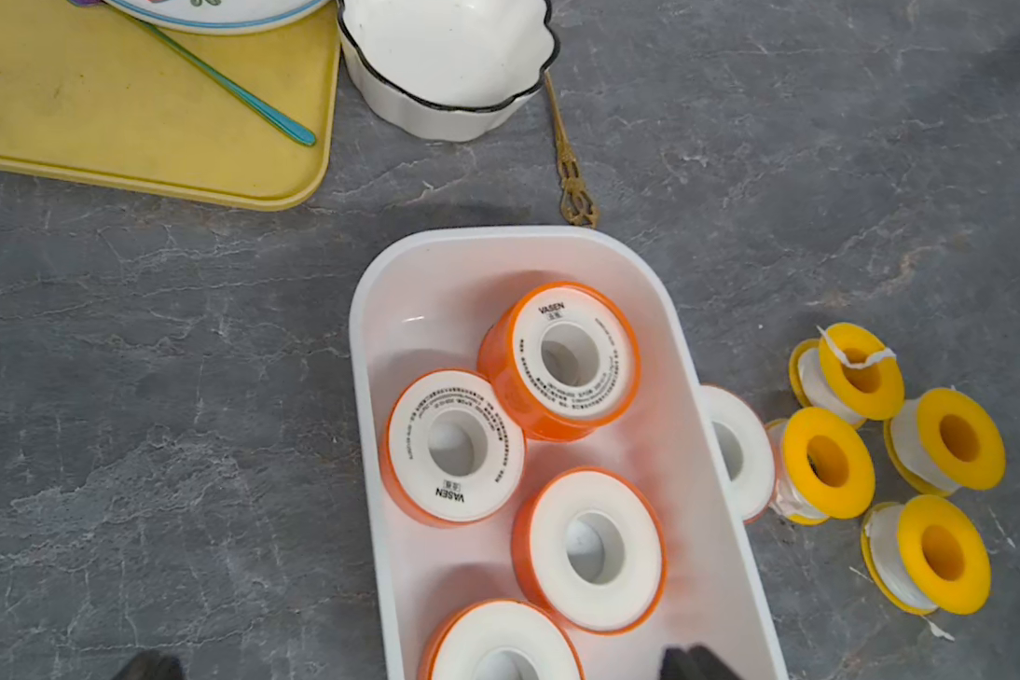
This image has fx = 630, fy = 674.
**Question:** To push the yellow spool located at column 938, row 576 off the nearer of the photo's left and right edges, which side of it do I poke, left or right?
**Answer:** left

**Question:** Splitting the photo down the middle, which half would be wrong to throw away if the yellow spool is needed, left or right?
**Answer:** right

